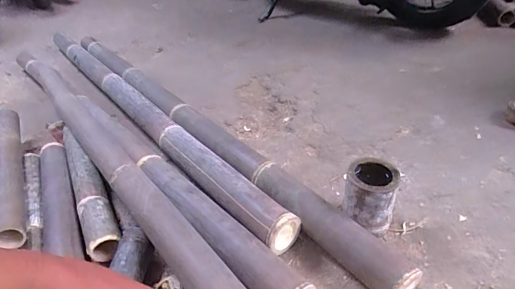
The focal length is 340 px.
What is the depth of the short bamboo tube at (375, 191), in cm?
69.0
